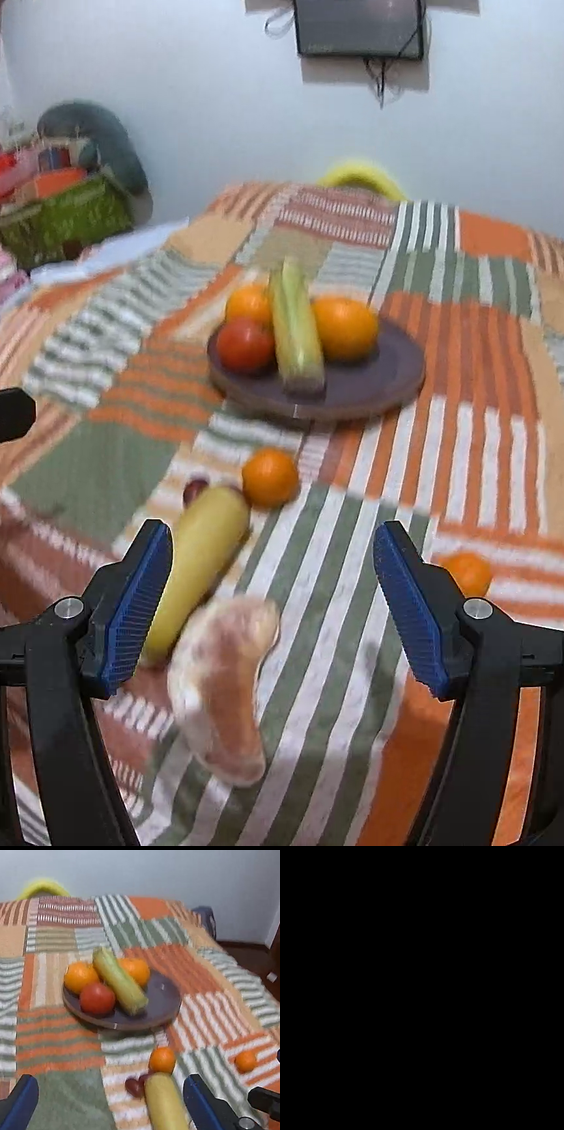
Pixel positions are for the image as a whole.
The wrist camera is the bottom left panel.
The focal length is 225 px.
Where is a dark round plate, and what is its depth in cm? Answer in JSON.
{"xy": [162, 1005], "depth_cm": 35.0}
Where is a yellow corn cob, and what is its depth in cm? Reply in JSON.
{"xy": [171, 1126], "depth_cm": 19.4}
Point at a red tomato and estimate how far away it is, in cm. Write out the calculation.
Pixel: (97, 998)
Edges: (79, 1002), (116, 997)
Size in the image = √((116 − 79)² + (1002 − 997)²) = 37 px
Physical size ≈ 5.1 cm
Distance from the camera = focal length × physical size / size in the image = 225 × 5.1 / 37 = 31.0 cm
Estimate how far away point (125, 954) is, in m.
0.485
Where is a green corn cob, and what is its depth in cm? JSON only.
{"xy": [119, 985], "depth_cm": 31.5}
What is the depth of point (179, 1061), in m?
0.292
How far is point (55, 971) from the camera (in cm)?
43.0
